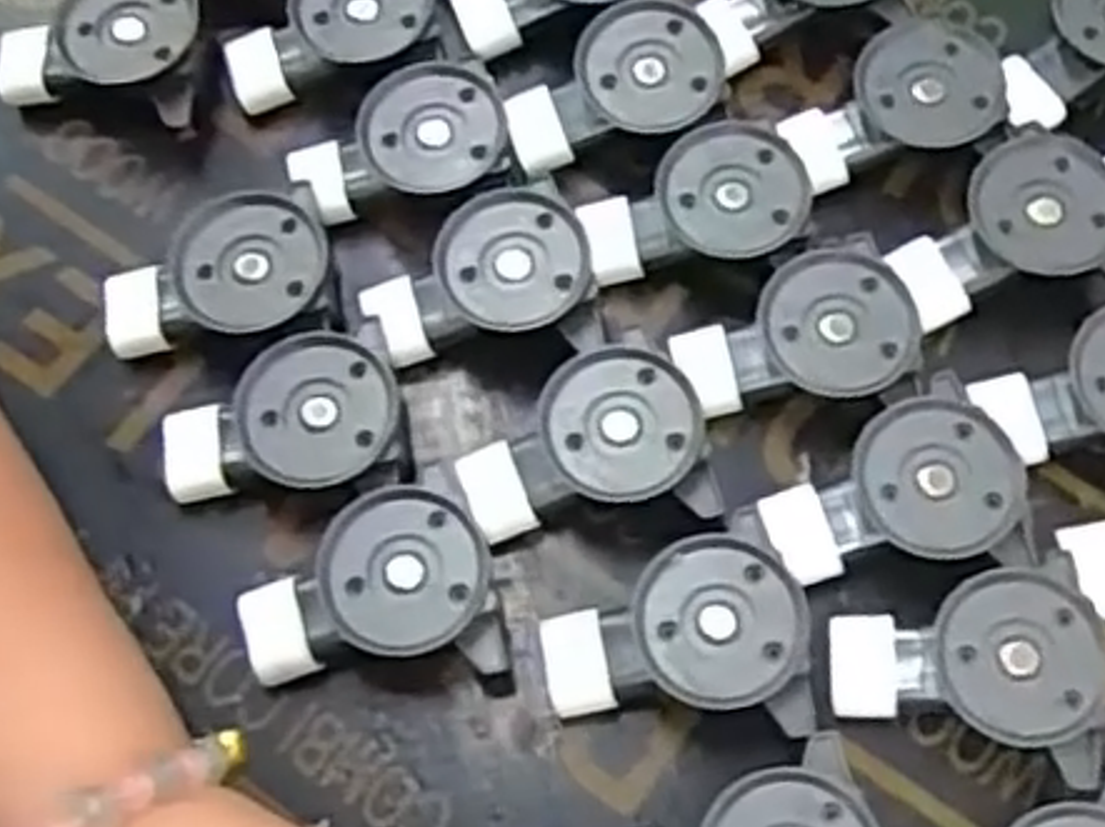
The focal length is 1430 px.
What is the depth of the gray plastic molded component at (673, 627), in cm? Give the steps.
Edges: (538, 636), (810, 620)
Real span ≈ 7.1 cm
Span in pixels = √((810 - 538)² + (636 - 620)²) = 272 px
Depth = focal length · real span / span in pixels = 1430 · 7.1 / 272 = 37.3 cm
